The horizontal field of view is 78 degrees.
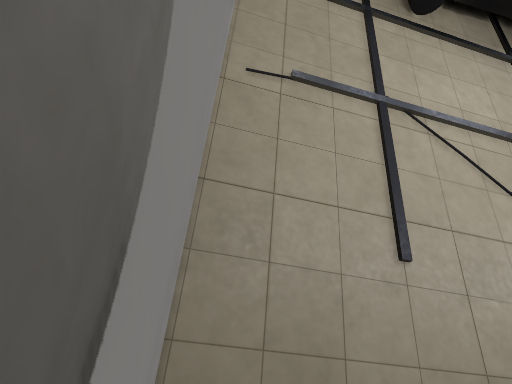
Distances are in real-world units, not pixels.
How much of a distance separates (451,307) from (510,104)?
3418 millimetres

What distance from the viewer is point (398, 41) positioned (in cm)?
439.1

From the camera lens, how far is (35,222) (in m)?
0.708

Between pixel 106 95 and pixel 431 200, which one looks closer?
pixel 106 95

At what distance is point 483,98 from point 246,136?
356.2 centimetres

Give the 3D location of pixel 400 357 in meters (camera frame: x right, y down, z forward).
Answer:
(1.061, 1.216, 2.307)

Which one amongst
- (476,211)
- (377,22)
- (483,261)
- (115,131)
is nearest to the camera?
(115,131)

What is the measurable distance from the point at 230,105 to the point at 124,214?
172.7 cm

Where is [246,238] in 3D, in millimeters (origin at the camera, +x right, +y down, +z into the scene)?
(-73, 359, 2423)

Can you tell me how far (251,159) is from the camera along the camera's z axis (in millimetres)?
2784

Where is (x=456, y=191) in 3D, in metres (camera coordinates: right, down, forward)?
(2.098, -0.005, 3.286)

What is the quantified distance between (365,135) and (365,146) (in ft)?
0.497

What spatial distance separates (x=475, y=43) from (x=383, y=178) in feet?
11.507

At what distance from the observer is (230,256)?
7.623 ft

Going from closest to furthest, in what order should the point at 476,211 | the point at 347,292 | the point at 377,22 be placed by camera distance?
the point at 347,292
the point at 476,211
the point at 377,22

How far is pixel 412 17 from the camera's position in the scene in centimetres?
483.4

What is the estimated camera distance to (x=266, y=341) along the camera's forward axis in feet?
6.942

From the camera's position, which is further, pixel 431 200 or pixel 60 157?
pixel 431 200

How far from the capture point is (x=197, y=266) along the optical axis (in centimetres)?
222.7

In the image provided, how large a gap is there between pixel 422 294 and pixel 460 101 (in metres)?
2.832

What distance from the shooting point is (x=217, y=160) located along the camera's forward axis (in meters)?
2.685

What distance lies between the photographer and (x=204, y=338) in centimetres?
202.6

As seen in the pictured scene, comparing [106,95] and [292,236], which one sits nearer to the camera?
[106,95]
